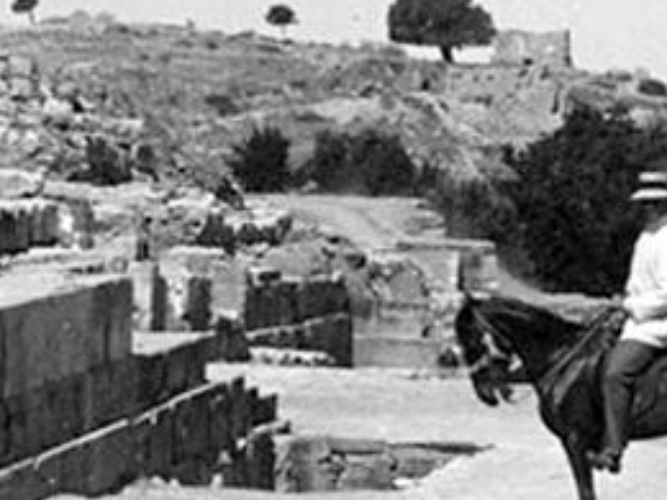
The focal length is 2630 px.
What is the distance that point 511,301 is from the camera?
42.2ft

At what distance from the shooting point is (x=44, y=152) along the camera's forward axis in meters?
36.9

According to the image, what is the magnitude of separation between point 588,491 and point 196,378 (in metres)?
7.57

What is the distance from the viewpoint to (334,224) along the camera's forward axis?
4694cm

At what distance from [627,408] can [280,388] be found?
460 inches

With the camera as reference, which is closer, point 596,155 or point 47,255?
point 47,255

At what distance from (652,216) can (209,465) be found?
286 inches

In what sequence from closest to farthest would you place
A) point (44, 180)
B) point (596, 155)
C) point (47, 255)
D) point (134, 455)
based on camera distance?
point (134, 455)
point (47, 255)
point (44, 180)
point (596, 155)

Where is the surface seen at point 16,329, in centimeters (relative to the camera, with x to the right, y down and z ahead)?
(-190, 48, 1572)

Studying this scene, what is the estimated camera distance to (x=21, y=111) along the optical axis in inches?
1521

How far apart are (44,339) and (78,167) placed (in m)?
21.1

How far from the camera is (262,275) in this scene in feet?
99.9

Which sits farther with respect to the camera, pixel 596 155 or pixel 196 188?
pixel 596 155

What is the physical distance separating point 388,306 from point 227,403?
1515cm

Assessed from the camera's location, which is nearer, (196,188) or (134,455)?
(134,455)

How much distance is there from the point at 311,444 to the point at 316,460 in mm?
147

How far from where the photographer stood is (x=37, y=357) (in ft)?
52.9

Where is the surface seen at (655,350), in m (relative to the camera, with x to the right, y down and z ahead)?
(1.55, 0.48, 12.66)

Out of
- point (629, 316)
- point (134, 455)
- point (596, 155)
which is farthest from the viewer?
point (596, 155)

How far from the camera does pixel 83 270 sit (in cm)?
2041

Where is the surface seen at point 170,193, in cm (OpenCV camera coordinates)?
(-224, -78, 3621)

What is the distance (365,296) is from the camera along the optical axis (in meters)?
35.0

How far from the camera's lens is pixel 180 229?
32.8 m
